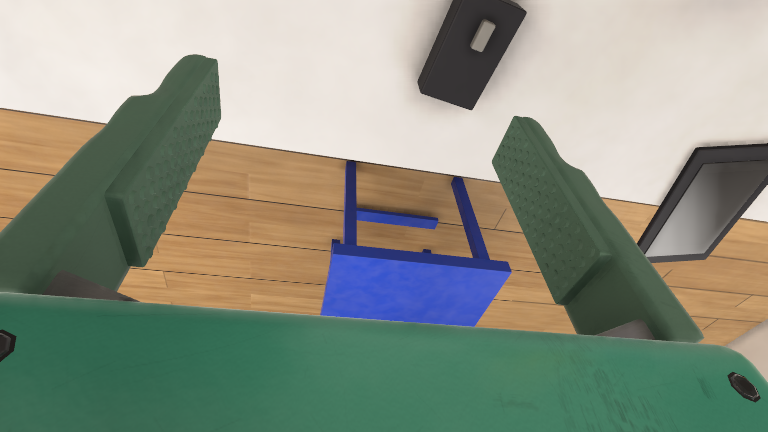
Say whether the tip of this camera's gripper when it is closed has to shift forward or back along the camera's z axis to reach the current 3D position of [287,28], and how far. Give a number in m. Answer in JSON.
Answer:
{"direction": "forward", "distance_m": 0.219}

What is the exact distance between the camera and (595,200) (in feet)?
0.362

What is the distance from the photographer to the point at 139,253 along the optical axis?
0.084m

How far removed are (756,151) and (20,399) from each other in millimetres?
677

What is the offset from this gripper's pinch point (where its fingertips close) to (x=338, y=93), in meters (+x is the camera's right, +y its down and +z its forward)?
(-0.043, -0.093, 0.266)

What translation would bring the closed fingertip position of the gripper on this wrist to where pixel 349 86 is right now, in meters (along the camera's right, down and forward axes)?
(-0.031, -0.099, 0.261)

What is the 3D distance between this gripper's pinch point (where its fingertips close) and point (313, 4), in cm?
26.5

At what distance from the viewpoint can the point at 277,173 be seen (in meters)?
1.372

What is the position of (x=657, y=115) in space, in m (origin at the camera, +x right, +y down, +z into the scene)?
(0.318, -0.117, 0.447)

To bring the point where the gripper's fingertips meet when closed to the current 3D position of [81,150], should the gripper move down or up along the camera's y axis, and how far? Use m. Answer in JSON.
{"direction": "down", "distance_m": 0.023}

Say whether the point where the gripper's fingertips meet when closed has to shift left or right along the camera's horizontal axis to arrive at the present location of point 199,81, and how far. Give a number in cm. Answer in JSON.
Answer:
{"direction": "left", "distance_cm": 4.9}

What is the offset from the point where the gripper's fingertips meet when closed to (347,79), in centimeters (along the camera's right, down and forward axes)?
(-3.3, -10.5, 25.6)

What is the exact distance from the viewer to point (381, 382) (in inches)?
1.76

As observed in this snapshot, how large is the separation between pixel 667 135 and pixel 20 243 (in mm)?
580

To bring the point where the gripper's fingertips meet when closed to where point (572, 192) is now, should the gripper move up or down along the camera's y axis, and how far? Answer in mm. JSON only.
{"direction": "down", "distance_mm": 30}

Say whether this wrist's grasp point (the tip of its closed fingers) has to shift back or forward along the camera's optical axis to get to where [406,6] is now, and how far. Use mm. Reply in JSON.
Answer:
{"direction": "forward", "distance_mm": 213}

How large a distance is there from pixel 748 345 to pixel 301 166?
2.888m

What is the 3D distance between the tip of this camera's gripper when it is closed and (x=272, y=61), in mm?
286

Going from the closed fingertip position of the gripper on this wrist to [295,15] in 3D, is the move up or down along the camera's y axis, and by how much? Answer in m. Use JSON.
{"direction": "up", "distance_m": 0.148}

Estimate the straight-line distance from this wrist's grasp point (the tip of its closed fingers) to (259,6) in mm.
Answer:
278
